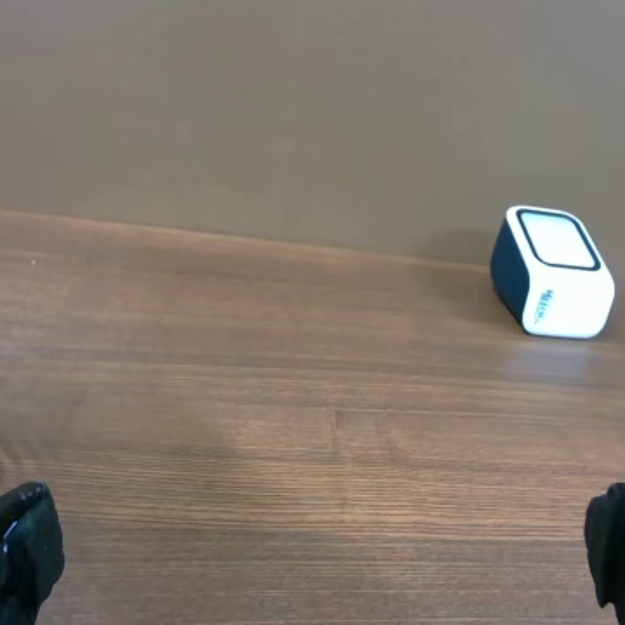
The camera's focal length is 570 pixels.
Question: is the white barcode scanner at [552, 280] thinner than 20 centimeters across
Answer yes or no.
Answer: Yes.

